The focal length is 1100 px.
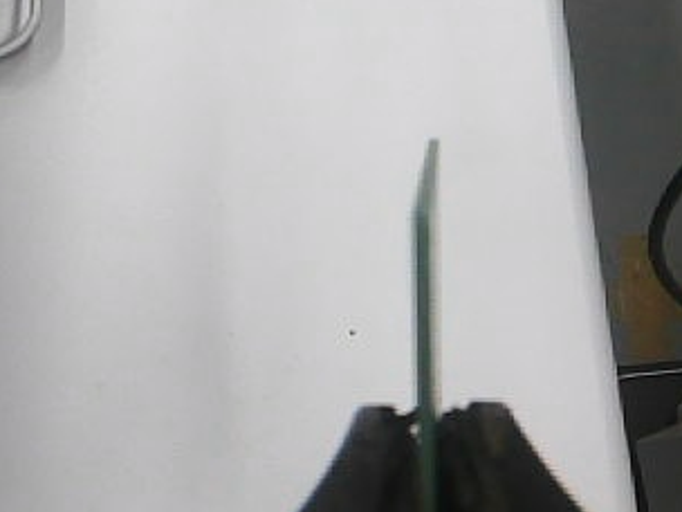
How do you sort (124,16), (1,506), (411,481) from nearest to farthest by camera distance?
(411,481) → (1,506) → (124,16)

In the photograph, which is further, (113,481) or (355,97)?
(355,97)

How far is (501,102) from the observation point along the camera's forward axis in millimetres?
374

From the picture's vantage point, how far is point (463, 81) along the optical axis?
37.6 cm

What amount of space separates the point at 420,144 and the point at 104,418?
13.3cm

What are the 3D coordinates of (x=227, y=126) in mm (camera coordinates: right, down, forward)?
(-38, -43, 369)

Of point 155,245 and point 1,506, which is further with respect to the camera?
point 155,245

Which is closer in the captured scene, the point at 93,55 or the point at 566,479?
the point at 566,479

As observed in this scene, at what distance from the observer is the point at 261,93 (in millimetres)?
374

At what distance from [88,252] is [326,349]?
0.081 m

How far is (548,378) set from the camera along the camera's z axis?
34.2cm

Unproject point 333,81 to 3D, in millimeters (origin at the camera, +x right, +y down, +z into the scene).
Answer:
(-3, -59, 375)

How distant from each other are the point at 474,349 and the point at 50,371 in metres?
0.129

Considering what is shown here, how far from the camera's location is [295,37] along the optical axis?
1.250ft

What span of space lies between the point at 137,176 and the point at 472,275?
0.113m

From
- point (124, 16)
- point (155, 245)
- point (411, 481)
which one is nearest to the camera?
point (411, 481)

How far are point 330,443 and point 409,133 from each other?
0.107 meters

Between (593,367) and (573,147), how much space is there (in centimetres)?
7.6

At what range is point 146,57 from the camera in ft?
1.239

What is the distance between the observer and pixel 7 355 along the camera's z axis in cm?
34.3

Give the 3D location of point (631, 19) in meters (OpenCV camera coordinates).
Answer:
(0.329, -0.268, 1.221)

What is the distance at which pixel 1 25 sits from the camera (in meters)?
0.378

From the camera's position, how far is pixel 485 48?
0.380 m
